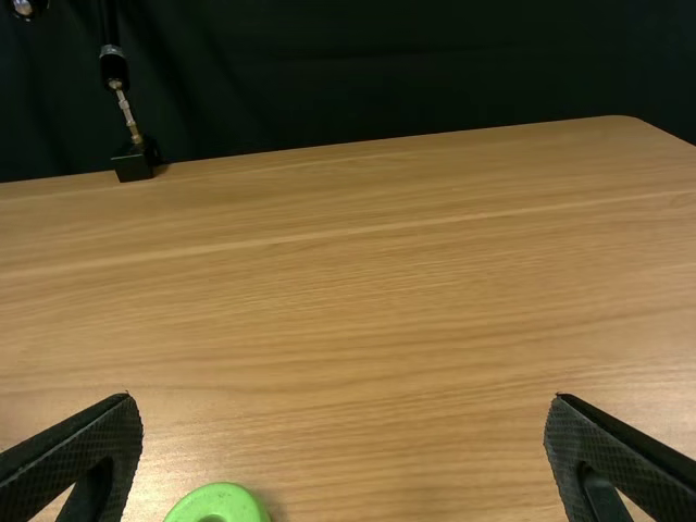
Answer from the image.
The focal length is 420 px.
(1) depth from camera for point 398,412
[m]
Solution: Approximately 0.253 metres.
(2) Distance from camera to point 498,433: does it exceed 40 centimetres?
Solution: No.
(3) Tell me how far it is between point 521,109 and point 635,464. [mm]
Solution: Approximately 718 millimetres.
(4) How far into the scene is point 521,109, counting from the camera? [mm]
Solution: Approximately 679 millimetres.
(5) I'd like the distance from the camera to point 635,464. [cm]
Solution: Approximately 6.6 centimetres.
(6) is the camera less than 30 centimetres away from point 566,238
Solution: No.
